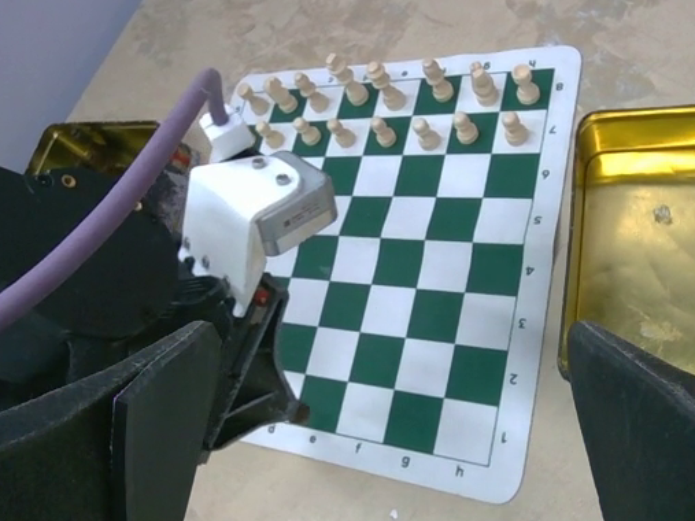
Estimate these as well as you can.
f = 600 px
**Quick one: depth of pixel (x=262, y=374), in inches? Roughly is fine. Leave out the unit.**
13

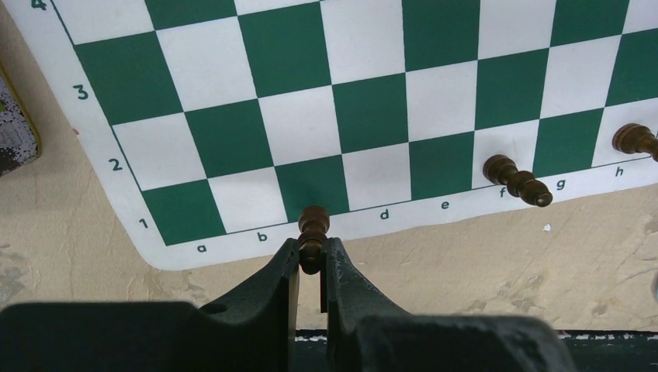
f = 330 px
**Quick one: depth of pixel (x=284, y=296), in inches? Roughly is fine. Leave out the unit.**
4

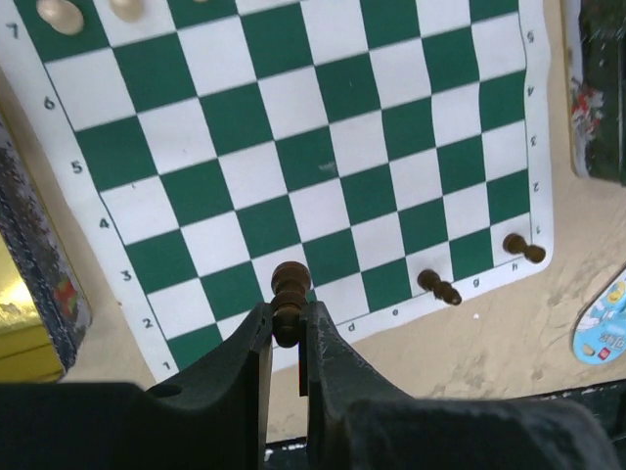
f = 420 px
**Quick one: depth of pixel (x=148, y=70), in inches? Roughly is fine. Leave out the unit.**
9

